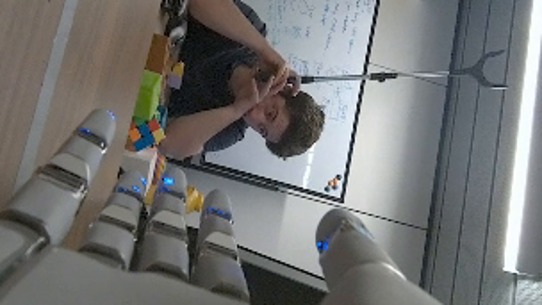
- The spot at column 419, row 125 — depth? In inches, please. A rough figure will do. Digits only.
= 96
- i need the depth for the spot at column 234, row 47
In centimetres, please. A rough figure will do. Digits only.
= 135
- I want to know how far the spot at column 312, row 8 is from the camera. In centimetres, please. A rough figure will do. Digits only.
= 228
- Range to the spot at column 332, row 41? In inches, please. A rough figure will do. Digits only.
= 89
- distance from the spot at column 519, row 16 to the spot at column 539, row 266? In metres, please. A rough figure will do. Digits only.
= 1.19
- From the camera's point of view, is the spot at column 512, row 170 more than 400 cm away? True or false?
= false
